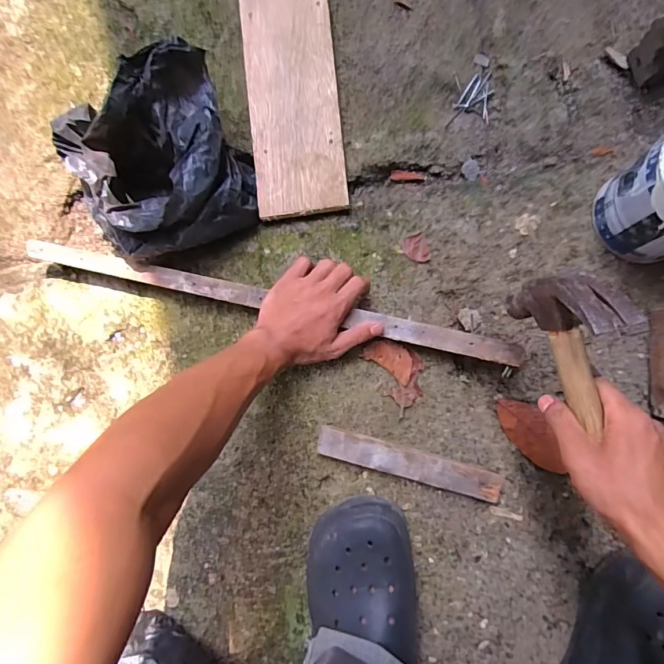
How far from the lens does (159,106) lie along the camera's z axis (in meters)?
0.49

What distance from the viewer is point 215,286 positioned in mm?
511

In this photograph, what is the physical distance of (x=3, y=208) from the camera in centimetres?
58.4

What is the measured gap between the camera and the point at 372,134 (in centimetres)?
54.0

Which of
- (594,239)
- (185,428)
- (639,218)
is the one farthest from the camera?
(594,239)

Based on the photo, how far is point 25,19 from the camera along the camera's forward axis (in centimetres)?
58.7

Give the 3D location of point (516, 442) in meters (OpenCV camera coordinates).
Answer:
(0.218, 0.131, 0.513)

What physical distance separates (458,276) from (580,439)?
0.797 feet

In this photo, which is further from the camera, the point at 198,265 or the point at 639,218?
the point at 198,265

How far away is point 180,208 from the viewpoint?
1.496ft

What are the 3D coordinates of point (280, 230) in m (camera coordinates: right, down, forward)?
(-0.065, -0.128, 0.547)

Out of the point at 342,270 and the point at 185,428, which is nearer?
the point at 185,428

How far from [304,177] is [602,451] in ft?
1.38

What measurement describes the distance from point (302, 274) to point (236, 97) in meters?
0.27

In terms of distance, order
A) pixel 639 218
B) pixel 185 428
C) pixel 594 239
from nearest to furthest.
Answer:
1. pixel 185 428
2. pixel 639 218
3. pixel 594 239

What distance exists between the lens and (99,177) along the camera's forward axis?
456 millimetres

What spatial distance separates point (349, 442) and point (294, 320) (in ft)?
0.51

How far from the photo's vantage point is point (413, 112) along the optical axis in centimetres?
54.1

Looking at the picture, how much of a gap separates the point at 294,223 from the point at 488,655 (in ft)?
1.82

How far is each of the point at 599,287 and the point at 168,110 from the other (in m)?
0.47

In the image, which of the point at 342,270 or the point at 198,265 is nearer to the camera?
the point at 342,270

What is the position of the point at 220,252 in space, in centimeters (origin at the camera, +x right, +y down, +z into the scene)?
(-14.2, -10.1, 55.1)

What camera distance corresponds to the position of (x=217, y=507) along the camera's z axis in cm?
53.0
